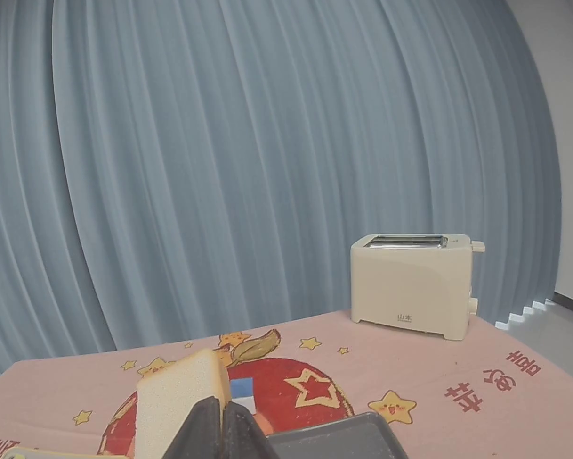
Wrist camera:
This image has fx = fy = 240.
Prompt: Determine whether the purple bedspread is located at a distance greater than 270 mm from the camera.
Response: No purple bedspread in view, so I can't say.

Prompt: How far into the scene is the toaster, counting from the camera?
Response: 419 mm

